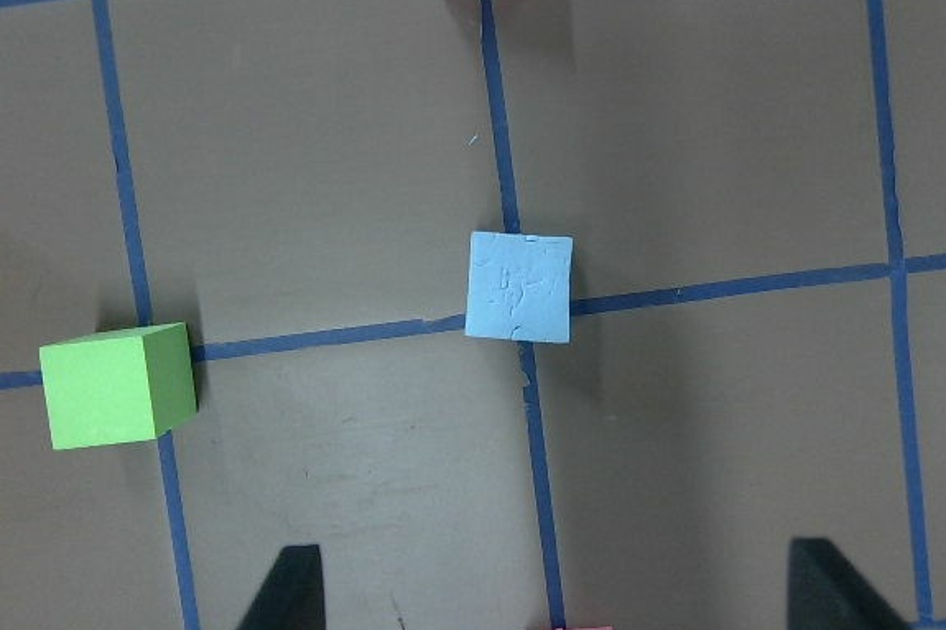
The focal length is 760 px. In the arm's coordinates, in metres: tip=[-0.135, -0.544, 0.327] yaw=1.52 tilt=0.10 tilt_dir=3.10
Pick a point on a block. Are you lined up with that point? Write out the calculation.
Block: at (119, 387)
Going straight down, the gripper lands at: (516, 366)
Gap right in the picture ~ -0.226 m
Gap up in the picture ~ 0.001 m
Picture right, in the arm's axes = (cos(yaw), sin(yaw)) = (cos(1.52), sin(1.52)) = (0.051, 0.999)
Picture up, in the arm's axes = (-sin(yaw), cos(yaw)) = (-0.999, 0.051)
Move = gap right * picture right + gap up * picture up = -0.226 * (0.051, 0.999) + 0.001 * (-0.999, 0.051) = (-0.013, -0.226) m
Target = tip + move = (-0.135, -0.544) + (-0.013, -0.226) = (-0.148, -0.770) m
Length of the move = sqrt((-0.013)**2 + (-0.226)**2) = 0.226 m
Lined up (within 0.02 m)? 0.226 >= 0.02, so no
